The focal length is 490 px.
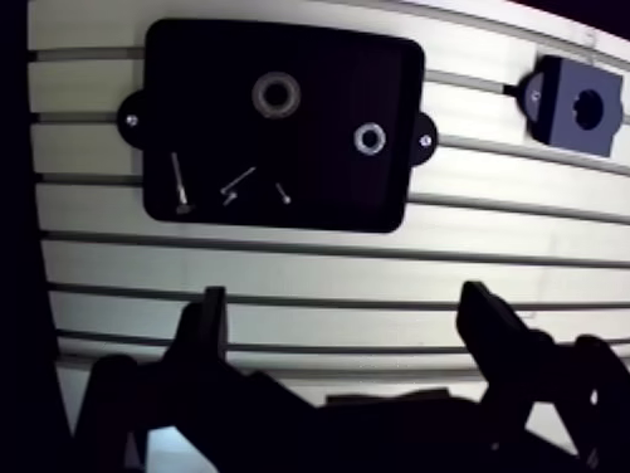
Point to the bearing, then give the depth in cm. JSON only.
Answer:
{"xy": [274, 93], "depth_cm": 33.8}

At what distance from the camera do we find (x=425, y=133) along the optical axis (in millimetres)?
360

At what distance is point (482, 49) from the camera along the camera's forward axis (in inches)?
13.72

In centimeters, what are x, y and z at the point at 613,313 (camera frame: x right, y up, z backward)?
(34.6, -8.6, -47.5)

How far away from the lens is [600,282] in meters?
0.45

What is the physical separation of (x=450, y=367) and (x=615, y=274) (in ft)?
0.70

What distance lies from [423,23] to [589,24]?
0.545 ft

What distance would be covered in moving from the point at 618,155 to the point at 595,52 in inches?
3.98

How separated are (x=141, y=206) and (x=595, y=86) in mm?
390

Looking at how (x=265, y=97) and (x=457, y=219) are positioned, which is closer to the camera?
(x=265, y=97)

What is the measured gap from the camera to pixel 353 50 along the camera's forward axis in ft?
1.10

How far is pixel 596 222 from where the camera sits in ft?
1.39

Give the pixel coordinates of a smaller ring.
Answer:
[370,137]

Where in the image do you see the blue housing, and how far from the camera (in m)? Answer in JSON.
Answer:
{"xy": [579, 106], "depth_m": 0.371}

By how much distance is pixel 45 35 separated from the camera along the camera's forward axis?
0.30 m

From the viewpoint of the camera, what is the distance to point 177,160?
0.34 metres

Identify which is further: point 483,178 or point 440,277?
point 440,277

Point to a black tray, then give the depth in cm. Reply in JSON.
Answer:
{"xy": [360, 77], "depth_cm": 34.2}

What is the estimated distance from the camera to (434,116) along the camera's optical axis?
366 mm

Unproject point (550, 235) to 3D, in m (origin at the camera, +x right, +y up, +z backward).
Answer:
(0.225, 0.001, -0.421)

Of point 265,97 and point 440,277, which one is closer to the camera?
point 265,97
